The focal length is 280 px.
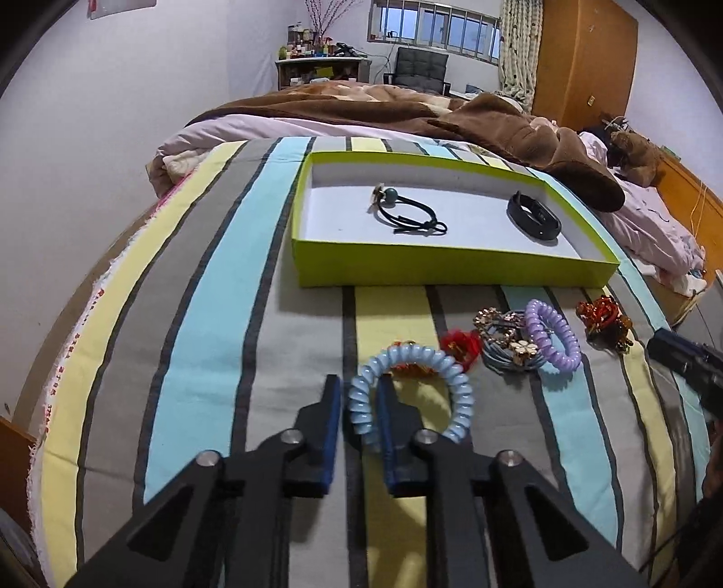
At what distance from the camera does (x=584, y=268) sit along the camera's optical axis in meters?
0.166

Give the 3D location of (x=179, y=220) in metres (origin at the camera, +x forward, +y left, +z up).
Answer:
(0.212, 0.167, 0.086)

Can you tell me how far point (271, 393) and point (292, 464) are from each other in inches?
2.33

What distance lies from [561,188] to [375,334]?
437 mm

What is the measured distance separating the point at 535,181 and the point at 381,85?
1.083 meters

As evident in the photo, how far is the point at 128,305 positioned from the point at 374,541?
0.665ft

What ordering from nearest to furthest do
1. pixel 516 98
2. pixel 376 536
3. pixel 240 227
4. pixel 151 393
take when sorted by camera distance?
1. pixel 376 536
2. pixel 151 393
3. pixel 240 227
4. pixel 516 98

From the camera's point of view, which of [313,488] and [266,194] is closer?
[313,488]

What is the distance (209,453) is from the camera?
0.063 m

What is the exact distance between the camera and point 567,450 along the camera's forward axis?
0.104 metres

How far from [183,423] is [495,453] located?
150 mm

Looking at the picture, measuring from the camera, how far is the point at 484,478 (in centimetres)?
6.0

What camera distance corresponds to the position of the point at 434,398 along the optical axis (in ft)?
0.417

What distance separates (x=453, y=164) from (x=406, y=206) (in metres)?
0.087

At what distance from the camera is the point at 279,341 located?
14.1 centimetres

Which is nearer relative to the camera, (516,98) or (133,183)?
(133,183)

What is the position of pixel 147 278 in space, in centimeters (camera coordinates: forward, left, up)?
(16.2, 15.5, 2.5)

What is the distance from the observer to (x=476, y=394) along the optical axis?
12.8cm

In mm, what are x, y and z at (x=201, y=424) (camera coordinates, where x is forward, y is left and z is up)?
(109, 74, -53)

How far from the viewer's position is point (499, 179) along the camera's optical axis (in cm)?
26.0

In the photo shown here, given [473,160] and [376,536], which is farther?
[473,160]

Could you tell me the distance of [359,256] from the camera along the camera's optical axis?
0.149 meters

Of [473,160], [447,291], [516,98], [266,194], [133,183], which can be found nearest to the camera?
[447,291]
